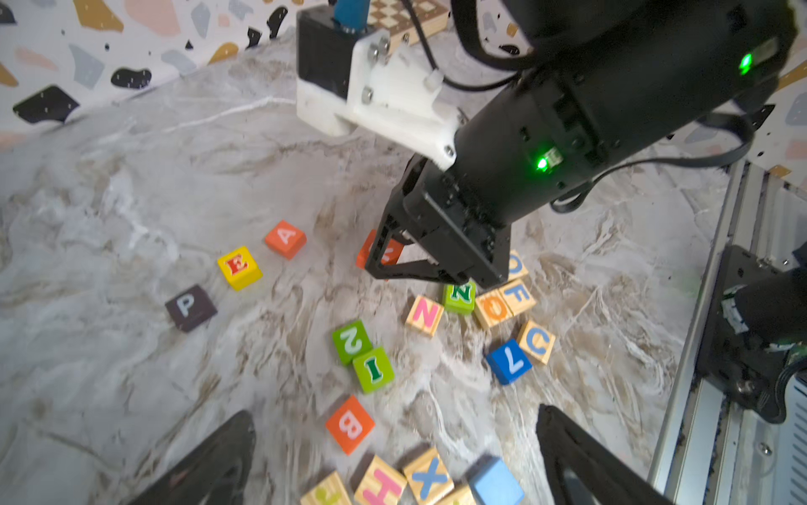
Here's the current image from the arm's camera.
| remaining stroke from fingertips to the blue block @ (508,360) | 13.4 cm |
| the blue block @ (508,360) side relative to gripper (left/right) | Right |
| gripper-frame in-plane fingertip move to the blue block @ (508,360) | Right 10.2 cm and down 10.7 cm |
